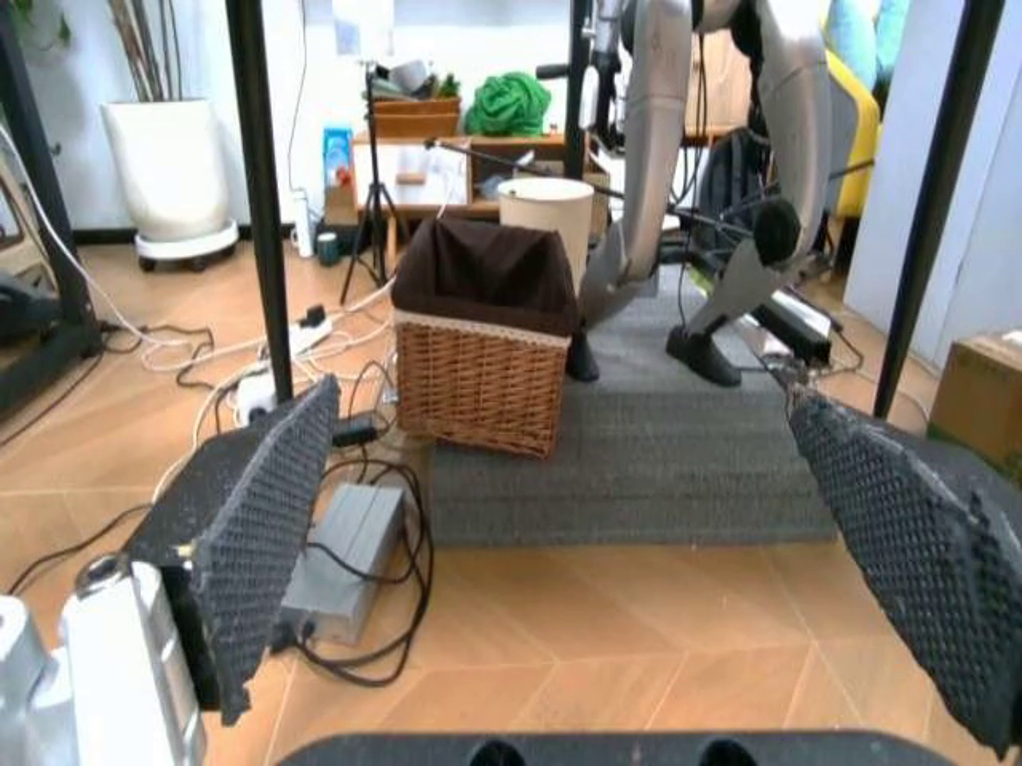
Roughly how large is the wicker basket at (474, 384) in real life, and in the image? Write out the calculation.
True size ~ 28.9 cm
Opposite edges: (399, 373), (561, 397)
Apparent size = sqrt((561 - 399)**2 + (397 - 373)**2) = 164 px
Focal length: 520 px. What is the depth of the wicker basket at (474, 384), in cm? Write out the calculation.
Depth = focal length * true size / apparent size = 520 * 28.9 / 164 = 91.6 cm
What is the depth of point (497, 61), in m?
2.338
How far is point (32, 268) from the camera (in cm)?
188.9
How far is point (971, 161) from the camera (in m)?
1.387
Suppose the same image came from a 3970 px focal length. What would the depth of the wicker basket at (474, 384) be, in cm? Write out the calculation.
Depth = focal length * true size / apparent size = 3970 * 28.9 / 164 = 699.6 cm
